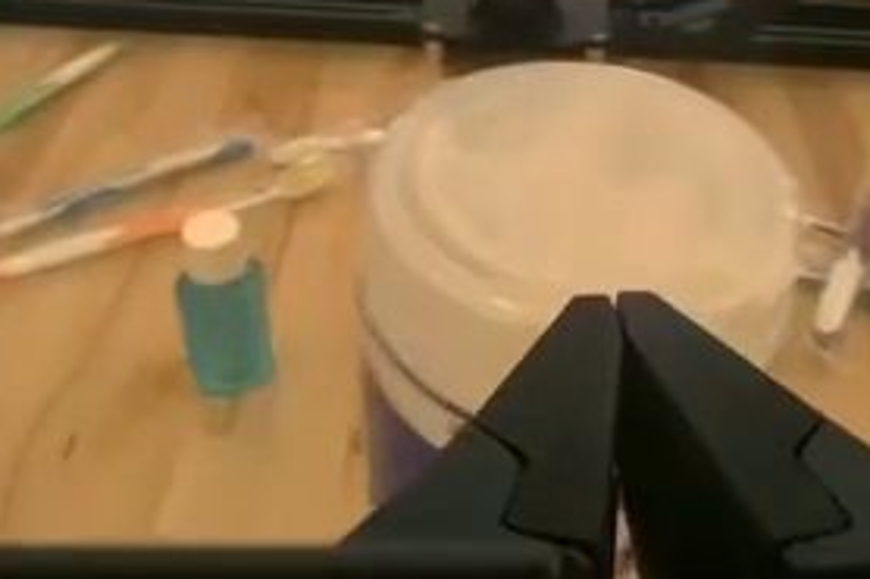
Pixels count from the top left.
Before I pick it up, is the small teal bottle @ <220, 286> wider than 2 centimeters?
yes
